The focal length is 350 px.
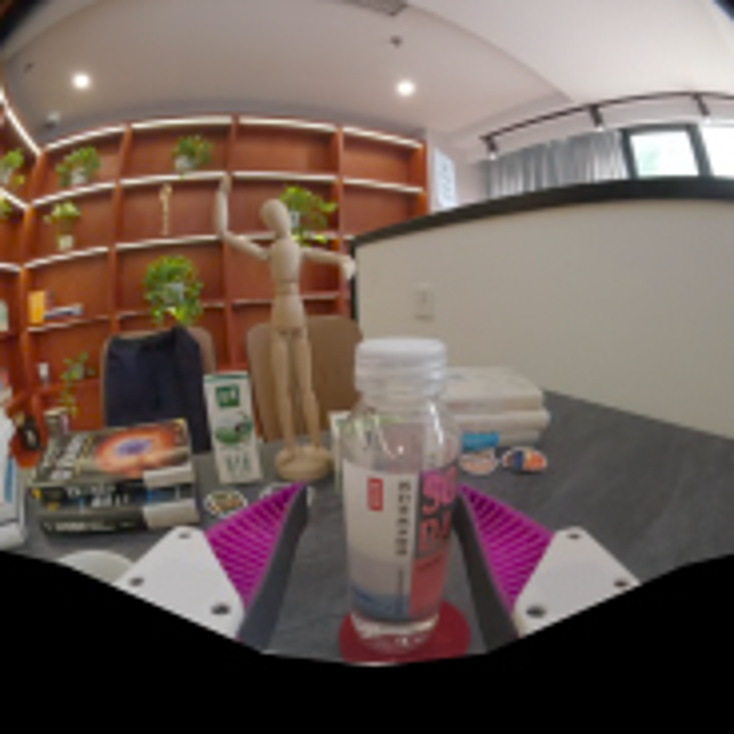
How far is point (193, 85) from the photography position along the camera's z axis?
1.447 meters

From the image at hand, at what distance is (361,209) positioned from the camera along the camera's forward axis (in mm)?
2547

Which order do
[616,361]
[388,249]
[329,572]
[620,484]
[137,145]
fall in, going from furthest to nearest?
[137,145]
[388,249]
[616,361]
[620,484]
[329,572]

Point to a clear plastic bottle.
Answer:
(400,496)

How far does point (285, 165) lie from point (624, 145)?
8.401 ft

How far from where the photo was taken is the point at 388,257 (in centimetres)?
113.6

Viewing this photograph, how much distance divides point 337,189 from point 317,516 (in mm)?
2441

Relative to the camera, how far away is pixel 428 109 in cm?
216.2

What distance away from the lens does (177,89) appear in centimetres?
142.7

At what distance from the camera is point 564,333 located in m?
0.615

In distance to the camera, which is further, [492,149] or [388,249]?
[492,149]

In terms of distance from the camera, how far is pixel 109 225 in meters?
1.723

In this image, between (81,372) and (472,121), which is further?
(472,121)

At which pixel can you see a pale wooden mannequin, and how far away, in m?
(293,317), 0.379 m

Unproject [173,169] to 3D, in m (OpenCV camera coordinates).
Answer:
(-1.364, -1.345, 1.846)

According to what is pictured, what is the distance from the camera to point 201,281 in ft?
7.011

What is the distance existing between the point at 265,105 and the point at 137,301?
167.8cm

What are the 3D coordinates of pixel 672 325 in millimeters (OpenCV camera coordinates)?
(505, -61, 402)

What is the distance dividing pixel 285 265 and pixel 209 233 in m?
2.142
